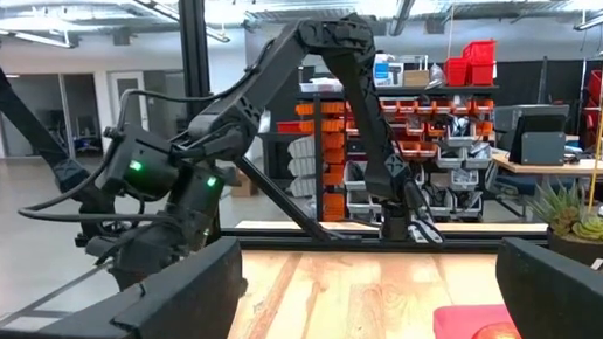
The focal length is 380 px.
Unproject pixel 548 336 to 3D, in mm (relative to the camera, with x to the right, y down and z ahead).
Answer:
(55, 37, 76)

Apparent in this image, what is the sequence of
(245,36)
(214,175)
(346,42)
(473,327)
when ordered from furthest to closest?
1. (245,36)
2. (346,42)
3. (214,175)
4. (473,327)

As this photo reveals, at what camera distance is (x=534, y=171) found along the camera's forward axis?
6.235ft

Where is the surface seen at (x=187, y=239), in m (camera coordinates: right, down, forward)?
(-0.125, 0.078, 0.425)

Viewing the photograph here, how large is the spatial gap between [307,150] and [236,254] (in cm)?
262.9

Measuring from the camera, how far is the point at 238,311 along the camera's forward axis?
0.51 metres

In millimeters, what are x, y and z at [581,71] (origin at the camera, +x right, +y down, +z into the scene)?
(2898, -1015, 3659)

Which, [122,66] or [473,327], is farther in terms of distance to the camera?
[122,66]

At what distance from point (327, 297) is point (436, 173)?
1.80 meters

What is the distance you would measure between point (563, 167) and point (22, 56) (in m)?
6.04

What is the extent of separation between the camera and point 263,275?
0.63m

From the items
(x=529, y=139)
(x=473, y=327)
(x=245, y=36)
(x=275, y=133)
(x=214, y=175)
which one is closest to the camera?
(x=473, y=327)

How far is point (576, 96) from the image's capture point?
369.5 cm

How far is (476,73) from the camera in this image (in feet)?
6.41

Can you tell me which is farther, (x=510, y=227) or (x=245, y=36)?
(x=245, y=36)

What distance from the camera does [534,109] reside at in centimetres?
195.6

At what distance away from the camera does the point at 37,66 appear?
16.752ft

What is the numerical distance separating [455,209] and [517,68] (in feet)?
7.88

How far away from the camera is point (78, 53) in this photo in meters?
5.12

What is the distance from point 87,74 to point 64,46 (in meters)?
0.41

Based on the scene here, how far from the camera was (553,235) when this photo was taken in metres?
0.59

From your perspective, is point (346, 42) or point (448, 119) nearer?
point (346, 42)

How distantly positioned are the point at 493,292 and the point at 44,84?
597.4cm
